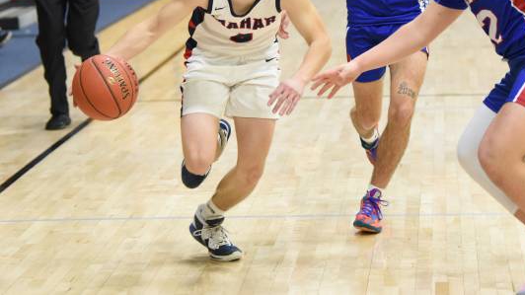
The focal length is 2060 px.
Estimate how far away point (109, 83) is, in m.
7.740
